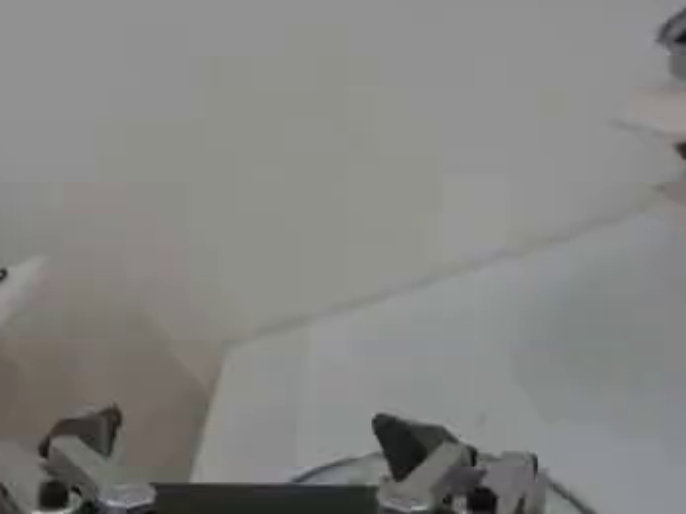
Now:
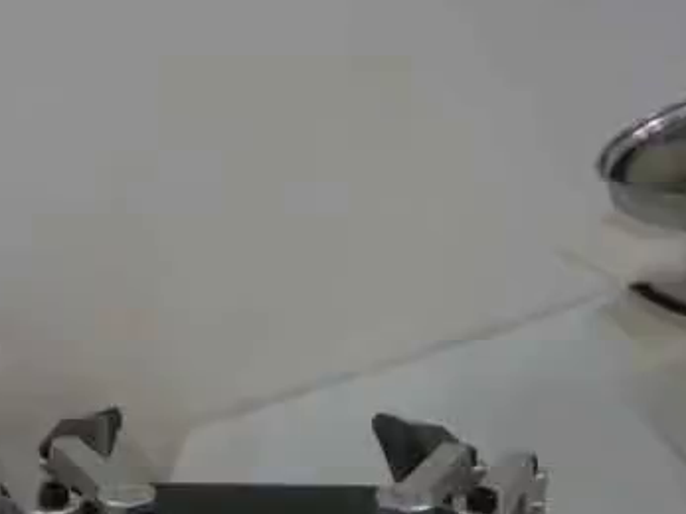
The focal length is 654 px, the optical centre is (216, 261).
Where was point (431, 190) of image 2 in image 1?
[480, 97]
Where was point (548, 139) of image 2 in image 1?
[606, 38]
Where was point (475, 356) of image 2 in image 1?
[523, 268]
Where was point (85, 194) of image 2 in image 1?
[128, 111]
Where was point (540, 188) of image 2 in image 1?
[596, 92]
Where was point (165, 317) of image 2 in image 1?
[208, 235]
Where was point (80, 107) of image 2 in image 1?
[121, 22]
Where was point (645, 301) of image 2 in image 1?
out of view
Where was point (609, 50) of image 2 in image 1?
out of view
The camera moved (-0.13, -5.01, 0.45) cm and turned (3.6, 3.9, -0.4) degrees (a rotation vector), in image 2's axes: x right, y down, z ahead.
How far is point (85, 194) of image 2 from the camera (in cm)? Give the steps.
Match in image 1: (128, 111)
Lens distortion: small
Without the rotation = (128, 111) rotated by (-3.6, -3.9, 0.4) degrees = (84, 151)
Parallax in y = 151 - 194 = -43 px
Pixels from centre = 151 - 261 = -110 px
Depth = (focal length * move down - pixels from centre * move ahead) / parallax = (654 * (-5.01) - (-110) * 0.45) / (-43) = (-3276.54 - (-49.5)) / (-43) = -3227.04 / (-43) = 75.0 cm
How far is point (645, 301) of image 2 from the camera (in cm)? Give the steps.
Match in image 1: out of view, so can't triangulate
Depth by eye ~ 39.5 cm
